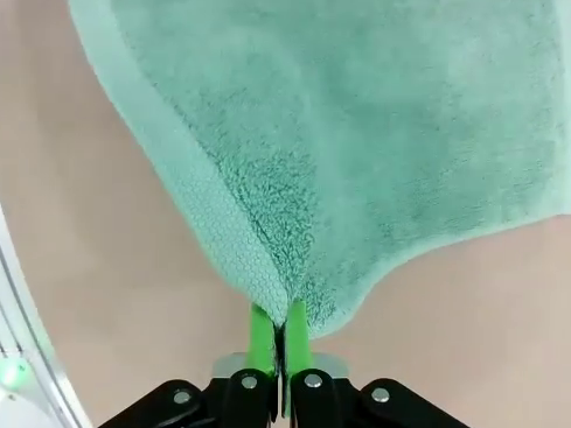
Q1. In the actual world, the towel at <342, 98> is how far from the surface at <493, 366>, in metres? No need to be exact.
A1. Roughly 0.28 m

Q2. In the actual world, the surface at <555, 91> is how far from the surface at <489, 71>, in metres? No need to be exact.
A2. Roughly 0.07 m

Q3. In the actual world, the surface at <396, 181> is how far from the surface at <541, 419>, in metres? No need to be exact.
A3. Roughly 0.36 m

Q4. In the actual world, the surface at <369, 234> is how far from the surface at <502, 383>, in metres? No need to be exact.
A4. Roughly 0.23 m

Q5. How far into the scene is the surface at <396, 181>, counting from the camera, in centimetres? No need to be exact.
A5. Roughly 25 cm

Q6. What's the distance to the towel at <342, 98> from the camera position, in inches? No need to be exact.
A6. Roughly 9 in

